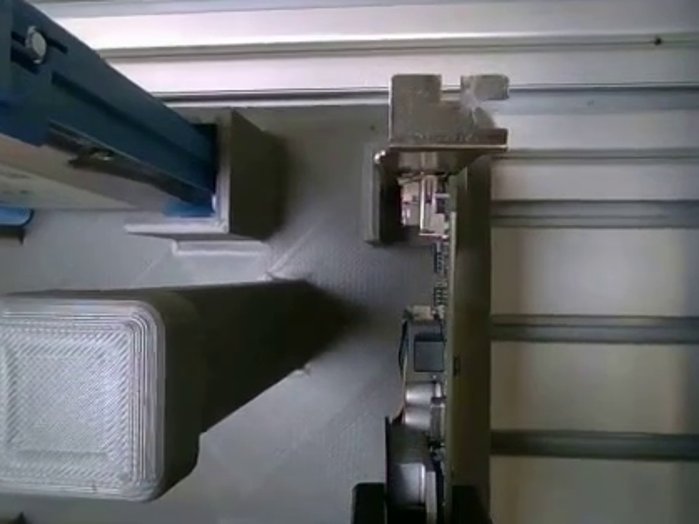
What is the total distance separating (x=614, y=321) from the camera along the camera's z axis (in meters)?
0.22

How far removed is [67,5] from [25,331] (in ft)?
0.67

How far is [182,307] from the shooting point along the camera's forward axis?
3.96 inches

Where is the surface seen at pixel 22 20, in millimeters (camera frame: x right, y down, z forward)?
(-53, -39, 107)

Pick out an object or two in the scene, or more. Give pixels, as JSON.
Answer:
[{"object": "gpu", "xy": [464, 344]}]

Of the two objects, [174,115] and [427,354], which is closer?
[427,354]

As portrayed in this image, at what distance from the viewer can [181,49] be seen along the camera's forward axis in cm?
24.5

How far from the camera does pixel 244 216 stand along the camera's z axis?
203mm

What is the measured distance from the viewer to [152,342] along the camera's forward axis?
0.299ft

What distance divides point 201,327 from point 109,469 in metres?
0.03

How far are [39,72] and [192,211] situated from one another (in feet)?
0.29

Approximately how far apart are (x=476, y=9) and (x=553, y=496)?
17.1 centimetres

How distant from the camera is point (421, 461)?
139 millimetres

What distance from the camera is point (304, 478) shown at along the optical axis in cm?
22.8

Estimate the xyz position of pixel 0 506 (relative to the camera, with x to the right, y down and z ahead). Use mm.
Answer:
(-127, 89, 242)

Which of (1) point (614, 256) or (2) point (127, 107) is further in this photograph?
(1) point (614, 256)

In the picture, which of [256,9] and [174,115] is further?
[256,9]

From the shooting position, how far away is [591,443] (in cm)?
22.0
